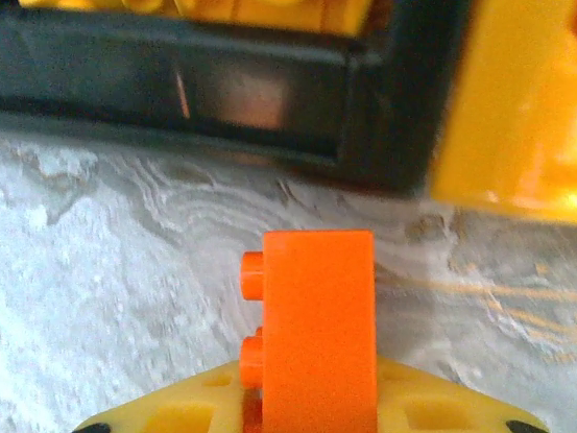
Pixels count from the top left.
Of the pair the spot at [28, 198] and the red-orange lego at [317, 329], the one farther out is the spot at [28, 198].
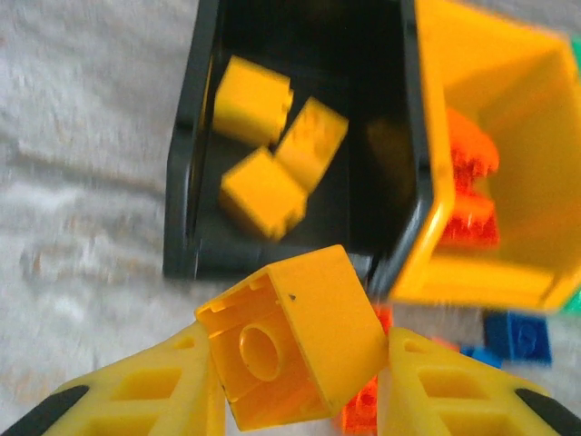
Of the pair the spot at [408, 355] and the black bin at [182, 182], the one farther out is the black bin at [182, 182].
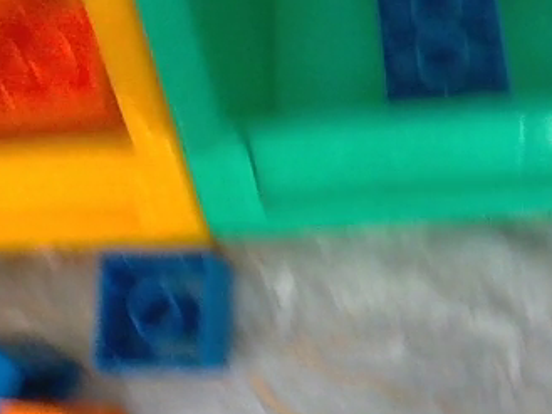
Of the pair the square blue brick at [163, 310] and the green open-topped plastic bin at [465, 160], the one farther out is the square blue brick.
